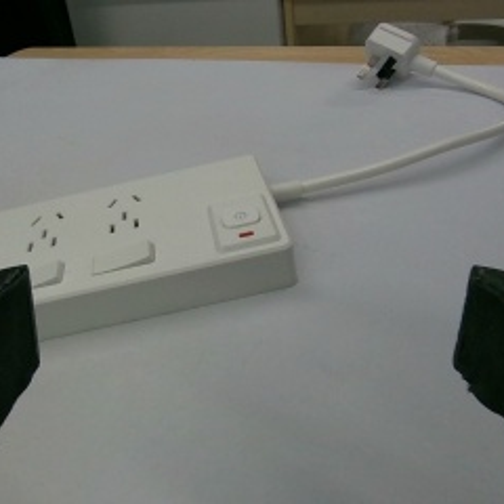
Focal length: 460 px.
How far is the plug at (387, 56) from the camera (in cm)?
33.2
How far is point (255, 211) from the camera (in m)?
0.217
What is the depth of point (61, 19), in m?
1.496
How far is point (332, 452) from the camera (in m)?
0.153
